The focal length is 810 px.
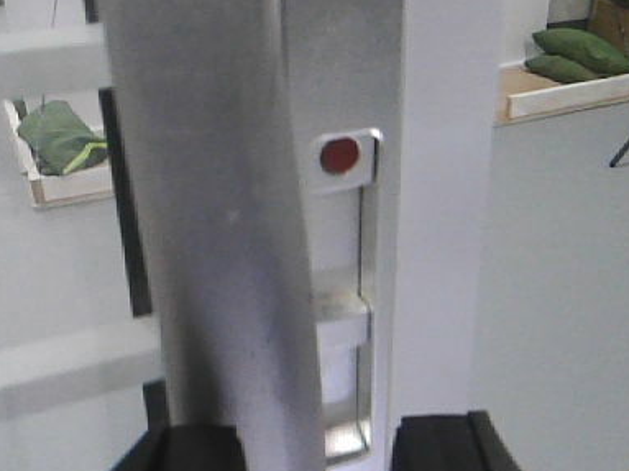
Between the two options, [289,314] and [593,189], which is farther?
[593,189]

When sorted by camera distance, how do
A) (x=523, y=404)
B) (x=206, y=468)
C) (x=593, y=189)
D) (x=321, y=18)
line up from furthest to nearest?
1. (x=593, y=189)
2. (x=523, y=404)
3. (x=321, y=18)
4. (x=206, y=468)

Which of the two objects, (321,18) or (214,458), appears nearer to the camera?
(214,458)

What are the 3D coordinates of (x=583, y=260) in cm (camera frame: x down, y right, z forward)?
(6.2, 67.6, 203.8)

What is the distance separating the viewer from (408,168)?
22.7cm

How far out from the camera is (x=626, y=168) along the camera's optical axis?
2520 millimetres

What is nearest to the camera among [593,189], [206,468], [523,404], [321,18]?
[206,468]

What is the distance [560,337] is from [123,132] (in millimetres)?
1750

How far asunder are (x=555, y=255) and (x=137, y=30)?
2072mm

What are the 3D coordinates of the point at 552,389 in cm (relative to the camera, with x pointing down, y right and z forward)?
(30.5, 47.0, 159.4)

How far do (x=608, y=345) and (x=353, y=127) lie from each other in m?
1.633

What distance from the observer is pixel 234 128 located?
107mm

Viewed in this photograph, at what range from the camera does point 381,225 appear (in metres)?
0.231

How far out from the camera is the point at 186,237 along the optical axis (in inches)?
4.32

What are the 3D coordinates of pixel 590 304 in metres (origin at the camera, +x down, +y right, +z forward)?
(0.159, 0.632, 1.859)

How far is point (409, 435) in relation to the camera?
0.100m

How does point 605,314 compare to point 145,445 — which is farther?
point 605,314

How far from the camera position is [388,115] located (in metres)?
0.227

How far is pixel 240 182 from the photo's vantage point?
0.109m

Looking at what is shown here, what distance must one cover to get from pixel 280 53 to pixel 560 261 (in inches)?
79.74

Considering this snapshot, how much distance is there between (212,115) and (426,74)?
13.2 centimetres

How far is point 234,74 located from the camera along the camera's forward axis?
0.105 metres
